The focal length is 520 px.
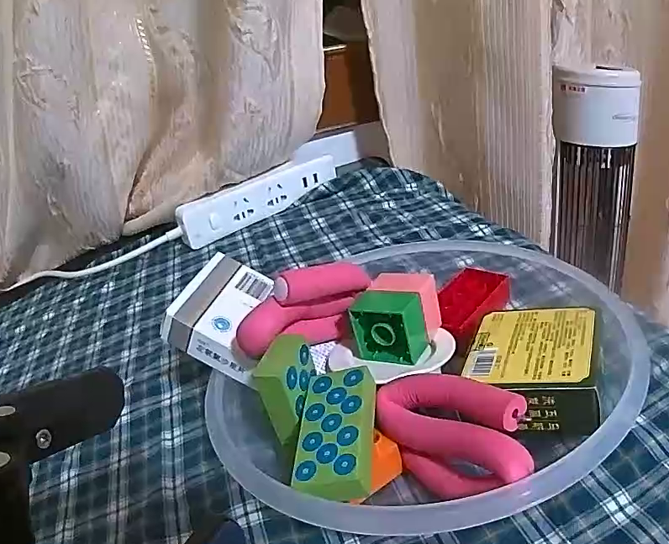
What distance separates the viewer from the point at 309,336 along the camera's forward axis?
0.262m

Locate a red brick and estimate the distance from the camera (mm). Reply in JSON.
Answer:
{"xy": [482, 298], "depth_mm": 300}

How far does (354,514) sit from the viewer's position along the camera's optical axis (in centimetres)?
16.9

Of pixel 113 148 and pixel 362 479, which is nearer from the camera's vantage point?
pixel 362 479

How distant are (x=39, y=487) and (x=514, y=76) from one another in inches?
22.90

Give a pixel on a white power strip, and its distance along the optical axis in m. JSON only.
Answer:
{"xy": [257, 202], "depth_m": 0.560}

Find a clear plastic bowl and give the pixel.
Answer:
[617,323]

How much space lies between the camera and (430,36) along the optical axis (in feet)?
1.981

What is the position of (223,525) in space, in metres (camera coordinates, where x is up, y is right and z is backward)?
(-0.051, -0.026, -0.099)

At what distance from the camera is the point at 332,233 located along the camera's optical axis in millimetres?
491

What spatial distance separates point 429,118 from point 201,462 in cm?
53.3

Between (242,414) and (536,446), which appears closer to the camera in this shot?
(536,446)

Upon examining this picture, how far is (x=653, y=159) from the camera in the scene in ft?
2.448

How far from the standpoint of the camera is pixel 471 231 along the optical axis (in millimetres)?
430

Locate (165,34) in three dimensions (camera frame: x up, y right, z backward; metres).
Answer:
(0.280, -0.210, -0.543)

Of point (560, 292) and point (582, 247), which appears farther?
point (582, 247)

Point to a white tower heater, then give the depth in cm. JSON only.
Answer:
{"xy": [597, 155], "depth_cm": 58.5}

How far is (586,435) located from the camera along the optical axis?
0.202 m

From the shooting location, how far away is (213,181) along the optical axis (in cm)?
52.8

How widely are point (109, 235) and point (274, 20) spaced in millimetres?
302

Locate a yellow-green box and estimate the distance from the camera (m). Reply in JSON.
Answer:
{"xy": [537, 347], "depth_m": 0.224}
